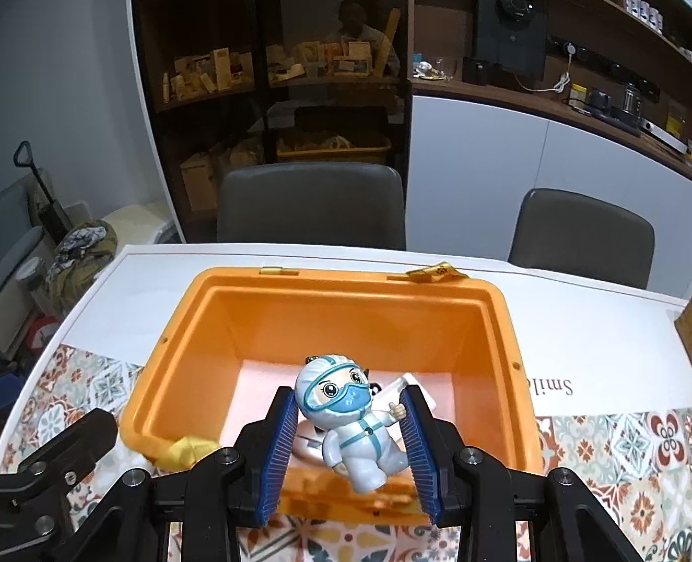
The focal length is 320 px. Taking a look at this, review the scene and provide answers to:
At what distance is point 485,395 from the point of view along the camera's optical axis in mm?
236

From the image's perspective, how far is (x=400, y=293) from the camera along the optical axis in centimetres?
29.0

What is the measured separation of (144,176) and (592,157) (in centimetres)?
189.8

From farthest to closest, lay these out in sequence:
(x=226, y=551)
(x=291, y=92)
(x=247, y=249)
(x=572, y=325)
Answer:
(x=291, y=92) → (x=247, y=249) → (x=572, y=325) → (x=226, y=551)

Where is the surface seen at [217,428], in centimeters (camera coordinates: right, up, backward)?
(-14.0, -15.5, -30.1)

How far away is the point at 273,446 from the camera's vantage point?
0.257ft

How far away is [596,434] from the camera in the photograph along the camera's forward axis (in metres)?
0.28

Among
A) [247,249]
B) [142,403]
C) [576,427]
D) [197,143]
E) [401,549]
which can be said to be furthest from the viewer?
[197,143]

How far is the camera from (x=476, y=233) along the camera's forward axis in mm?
957

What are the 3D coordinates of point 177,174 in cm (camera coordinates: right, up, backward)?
(-64.0, 42.5, -106.8)

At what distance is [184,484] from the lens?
0.06 meters

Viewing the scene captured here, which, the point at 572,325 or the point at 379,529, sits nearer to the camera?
the point at 379,529

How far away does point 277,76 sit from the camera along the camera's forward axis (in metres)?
0.83

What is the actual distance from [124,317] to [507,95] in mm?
1085

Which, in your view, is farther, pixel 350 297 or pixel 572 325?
pixel 572 325

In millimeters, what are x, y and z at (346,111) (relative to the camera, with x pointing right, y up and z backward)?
(-1, 680, -1165)

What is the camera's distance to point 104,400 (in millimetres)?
342

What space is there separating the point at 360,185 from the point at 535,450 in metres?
0.53

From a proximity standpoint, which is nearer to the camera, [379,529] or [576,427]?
[379,529]

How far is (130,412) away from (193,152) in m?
1.21

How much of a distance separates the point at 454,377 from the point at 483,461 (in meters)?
0.30

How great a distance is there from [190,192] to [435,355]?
116.0cm

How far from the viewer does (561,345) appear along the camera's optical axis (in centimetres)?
39.6
